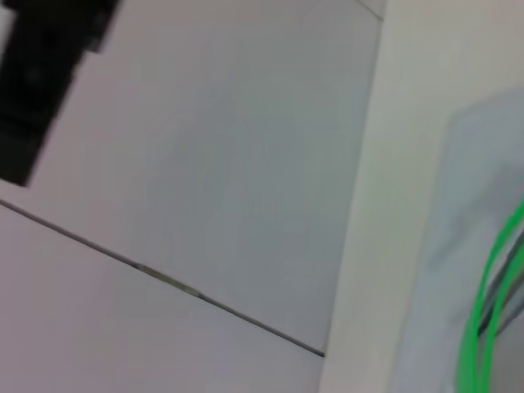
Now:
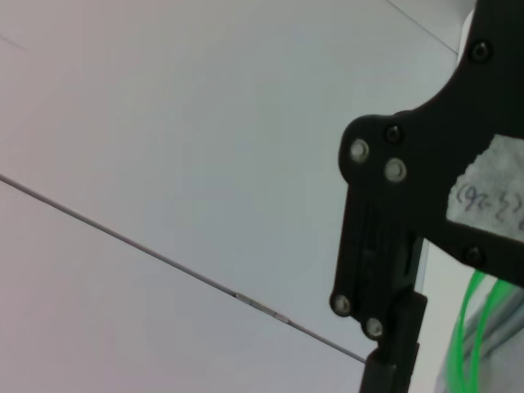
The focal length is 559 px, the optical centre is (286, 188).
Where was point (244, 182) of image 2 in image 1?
[150, 146]
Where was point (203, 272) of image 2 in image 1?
[100, 242]
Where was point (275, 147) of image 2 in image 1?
[187, 109]
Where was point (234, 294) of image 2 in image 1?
[135, 266]
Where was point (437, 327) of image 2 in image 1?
[352, 296]
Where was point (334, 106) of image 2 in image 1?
[253, 68]
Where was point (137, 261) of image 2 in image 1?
[22, 230]
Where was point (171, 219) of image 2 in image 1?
[64, 184]
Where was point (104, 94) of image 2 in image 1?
out of view
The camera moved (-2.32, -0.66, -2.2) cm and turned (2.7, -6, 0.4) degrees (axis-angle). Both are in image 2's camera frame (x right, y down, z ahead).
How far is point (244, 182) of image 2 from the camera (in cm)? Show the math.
Match in image 1: (150, 146)
Lens distortion: small
Corrected for the turn = (150, 146) rotated by (-2.7, 6, -0.4) degrees = (211, 174)
Shift in x = 211 − 244 = -33 px
Pixels from centre = 211 − 286 = -75 px
Depth = (focal length × move right − pixels from centre × move ahead) / shift = (559 × (-2.32) − (-75) × (-2.2)) / (-33) = (-1296.88 − 165) / (-33) = -1461.88 / (-33) = 44.3 cm
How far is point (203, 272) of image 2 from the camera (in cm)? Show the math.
Match in image 1: (100, 242)
Lens distortion: small
Corrected for the turn = (100, 242) rotated by (-2.7, 6, -0.4) degrees = (163, 268)
Shift in x = 163 − 203 = -40 px
Pixels from centre = 163 − 286 = -123 px
Depth = (focal length × move right − pixels from centre × move ahead) / shift = (559 × (-2.32) − (-123) × (-2.2)) / (-40) = (-1296.88 − 270.6) / (-40) = -1567.48 / (-40) = 39.2 cm
